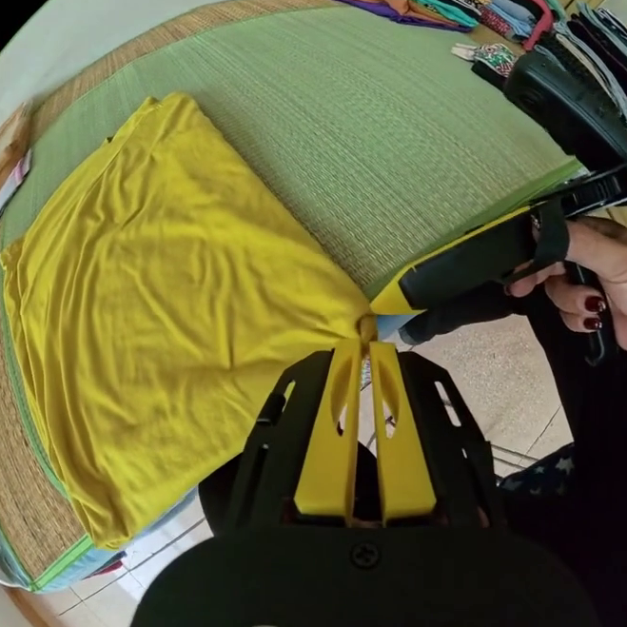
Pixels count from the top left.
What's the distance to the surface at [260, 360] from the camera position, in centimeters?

Somewhere near 24.8 cm.

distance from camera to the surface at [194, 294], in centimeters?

It's 27.8 cm away.

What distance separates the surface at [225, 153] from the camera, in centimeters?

Around 32.4 cm.

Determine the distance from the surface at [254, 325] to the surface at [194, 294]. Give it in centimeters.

Around 8.0 cm, point to point.

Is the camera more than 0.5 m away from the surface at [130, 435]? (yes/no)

No.

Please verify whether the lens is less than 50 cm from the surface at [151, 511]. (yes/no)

Yes.

